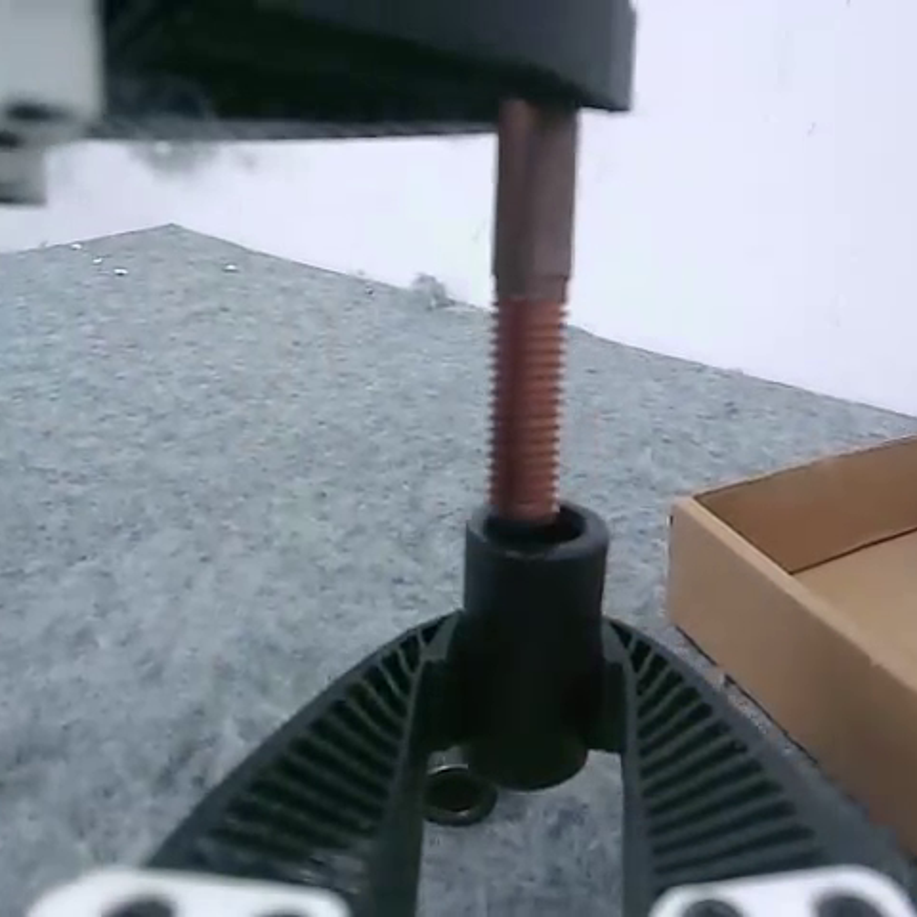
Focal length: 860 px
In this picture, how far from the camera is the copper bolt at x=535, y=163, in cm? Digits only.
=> 10.7
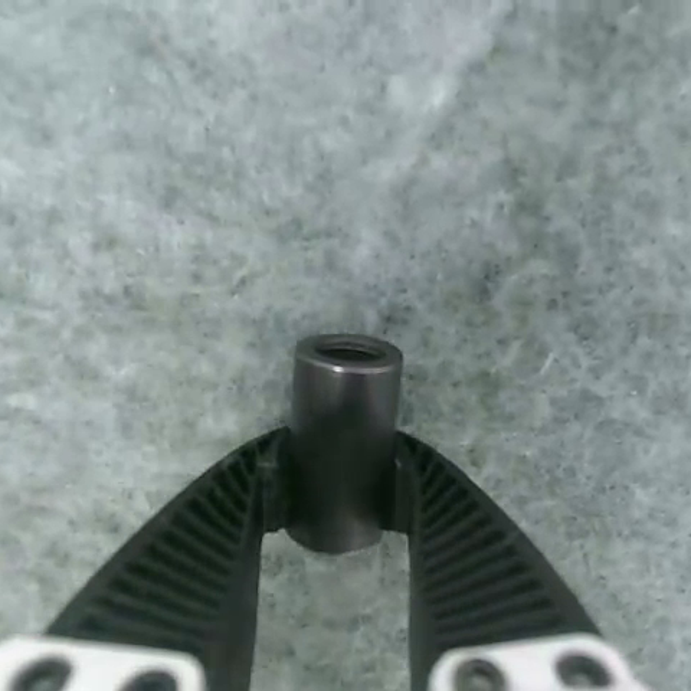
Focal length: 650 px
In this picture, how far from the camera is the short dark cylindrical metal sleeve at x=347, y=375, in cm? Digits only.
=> 10.9
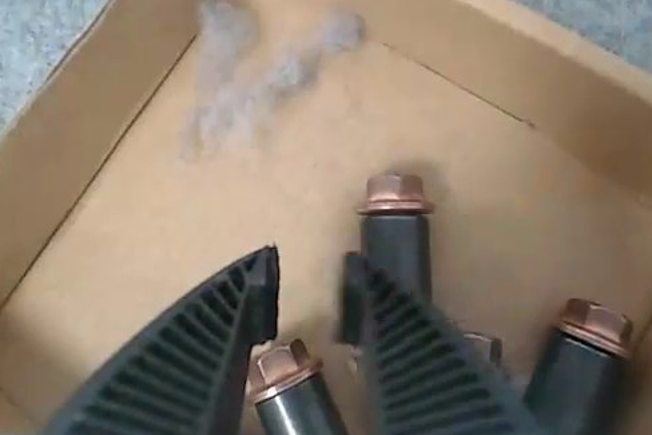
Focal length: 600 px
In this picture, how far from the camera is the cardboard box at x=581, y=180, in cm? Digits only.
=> 20.6
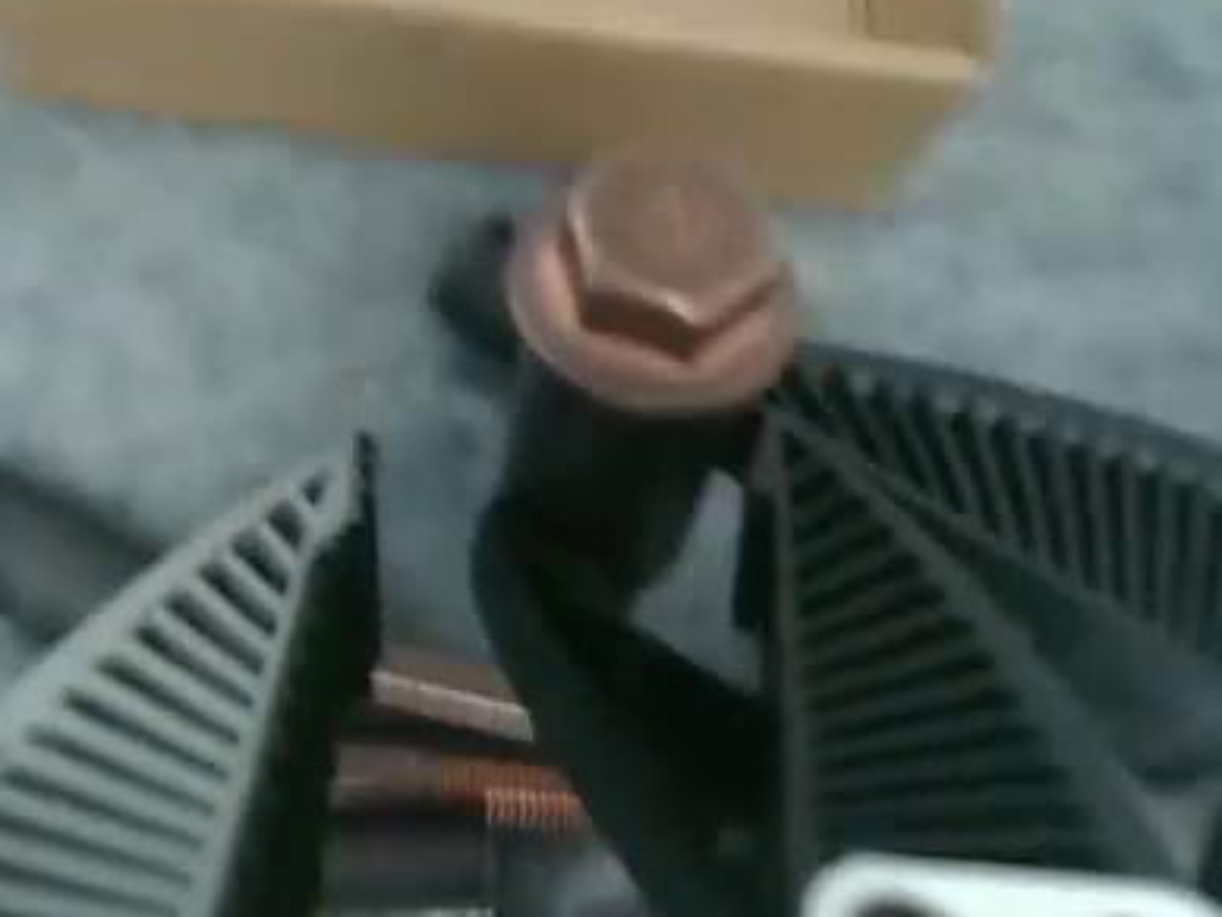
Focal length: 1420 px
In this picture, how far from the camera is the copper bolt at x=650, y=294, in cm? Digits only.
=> 10.6
